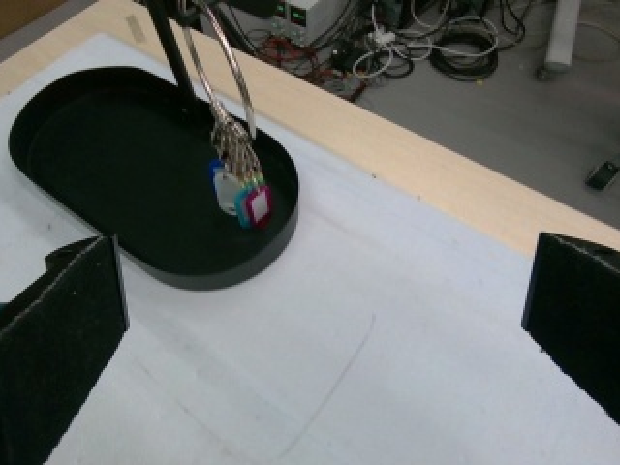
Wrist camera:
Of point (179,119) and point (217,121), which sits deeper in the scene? point (179,119)
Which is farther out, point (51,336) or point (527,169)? point (527,169)
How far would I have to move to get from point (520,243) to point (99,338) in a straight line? 35.3 cm
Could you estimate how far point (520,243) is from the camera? 35.8 cm
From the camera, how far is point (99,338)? 7.7 cm
